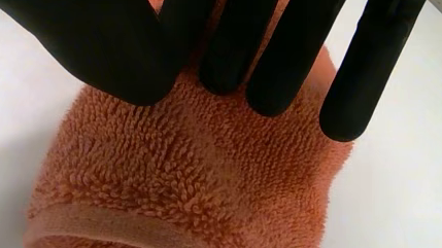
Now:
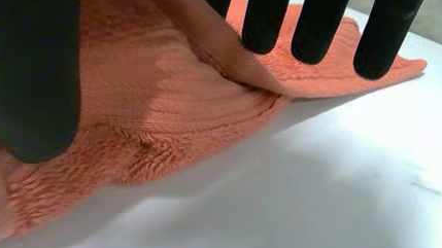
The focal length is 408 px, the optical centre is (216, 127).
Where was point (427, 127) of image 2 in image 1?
out of view
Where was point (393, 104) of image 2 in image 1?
out of view
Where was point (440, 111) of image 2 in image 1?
out of view
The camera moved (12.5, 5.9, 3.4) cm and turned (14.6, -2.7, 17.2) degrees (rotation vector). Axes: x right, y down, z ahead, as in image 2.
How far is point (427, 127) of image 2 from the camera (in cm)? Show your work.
Same point in image 1: out of view, so can't triangulate
Depth by eye: about 25.9 cm
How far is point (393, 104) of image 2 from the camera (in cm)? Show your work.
Same point in image 1: out of view, so can't triangulate
Depth by eye: about 27.8 cm
